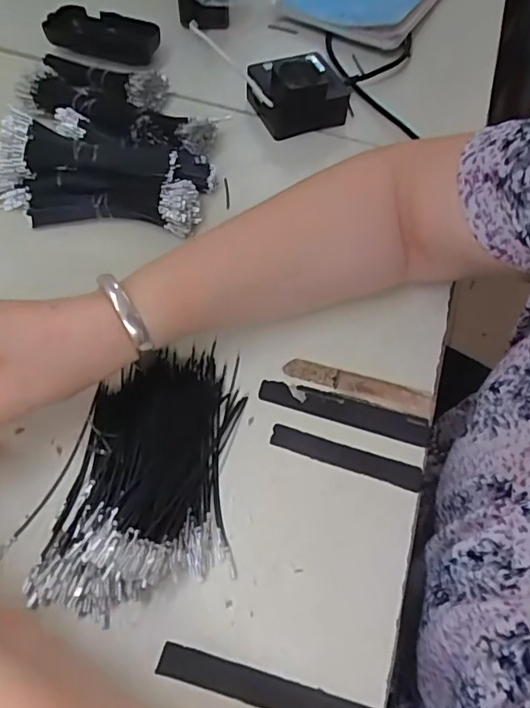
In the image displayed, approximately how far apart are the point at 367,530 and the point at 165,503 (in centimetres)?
12.0

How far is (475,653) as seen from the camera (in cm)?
26.0

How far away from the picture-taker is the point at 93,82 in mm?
477

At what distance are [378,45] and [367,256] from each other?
31.6 centimetres

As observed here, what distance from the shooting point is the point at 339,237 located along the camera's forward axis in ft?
1.154

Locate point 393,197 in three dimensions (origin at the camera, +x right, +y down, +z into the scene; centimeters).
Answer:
(8.9, -10.8, 35.1)

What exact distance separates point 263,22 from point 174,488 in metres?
0.522

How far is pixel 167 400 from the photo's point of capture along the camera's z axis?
1.121 ft

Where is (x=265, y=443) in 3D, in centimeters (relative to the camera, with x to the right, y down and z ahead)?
(0.0, 5.7, 33.6)

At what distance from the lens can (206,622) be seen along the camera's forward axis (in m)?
0.288

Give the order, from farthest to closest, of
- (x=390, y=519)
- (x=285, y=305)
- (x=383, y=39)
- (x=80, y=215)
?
1. (x=383, y=39)
2. (x=80, y=215)
3. (x=285, y=305)
4. (x=390, y=519)

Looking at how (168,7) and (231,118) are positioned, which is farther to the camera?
(168,7)

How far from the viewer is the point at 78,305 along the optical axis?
291 millimetres

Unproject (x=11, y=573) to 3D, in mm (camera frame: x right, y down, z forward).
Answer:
(-138, 119, 296)

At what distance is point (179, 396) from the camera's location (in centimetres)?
34.4

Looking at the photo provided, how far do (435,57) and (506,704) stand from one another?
0.577 meters

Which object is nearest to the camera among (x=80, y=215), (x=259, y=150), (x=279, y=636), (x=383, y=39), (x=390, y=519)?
(x=279, y=636)

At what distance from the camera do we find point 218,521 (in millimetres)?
310

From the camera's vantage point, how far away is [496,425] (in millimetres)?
306

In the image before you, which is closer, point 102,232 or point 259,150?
point 102,232

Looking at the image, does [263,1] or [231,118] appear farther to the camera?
[263,1]

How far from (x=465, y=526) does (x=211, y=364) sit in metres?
0.188

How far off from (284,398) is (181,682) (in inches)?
6.56
